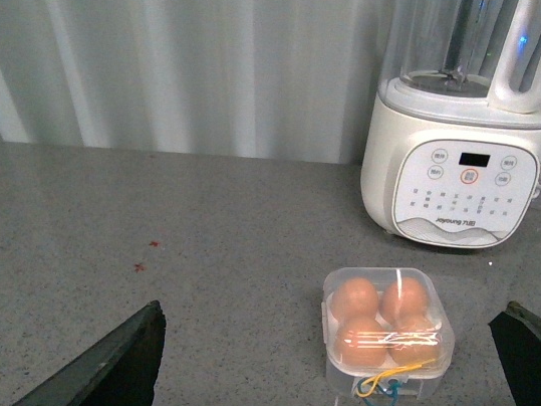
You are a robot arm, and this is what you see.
(1) sideways offset the box at [386, 324] vs gripper
Options: 7.1 cm to the left | 7.1 cm to the right
Solution: 7.1 cm to the right
(2) Give the horizontal offset in the image from the fingertips to the egg at [359, 346].
Options: 4.2 cm to the right | 4.2 cm to the left
Solution: 4.2 cm to the right
(3) 8 cm forward along the gripper axis — would that still leave it short of the egg at [359, 346]?
Options: No | Yes
Solution: Yes
(4) The box at [386, 324]: still ahead of the fingertips after they advance 10 cm in the direction they face?
Options: No | Yes
Solution: Yes
